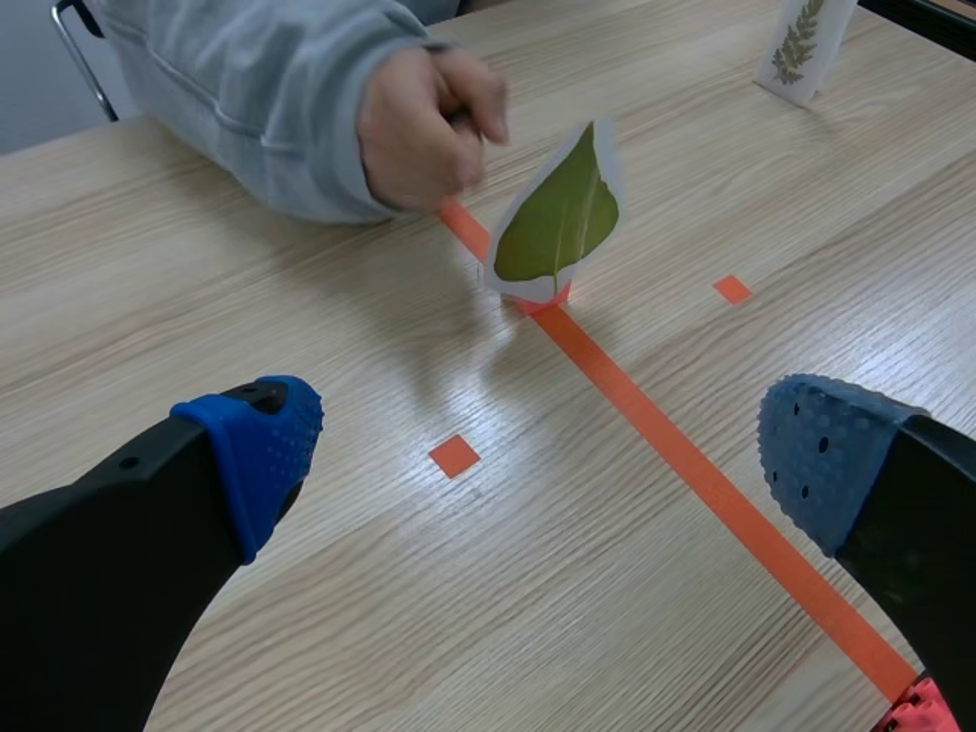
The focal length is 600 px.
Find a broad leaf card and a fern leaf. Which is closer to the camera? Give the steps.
Broad leaf card: at (561, 212), depth ≈ 30.3 cm
Fern leaf: at (799, 44), depth ≈ 48.2 cm
Comparison: 30.3 < 48.2
Closer to the camera: broad leaf card
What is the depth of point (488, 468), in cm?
31.7
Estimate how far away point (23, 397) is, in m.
0.329
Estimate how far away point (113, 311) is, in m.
0.362
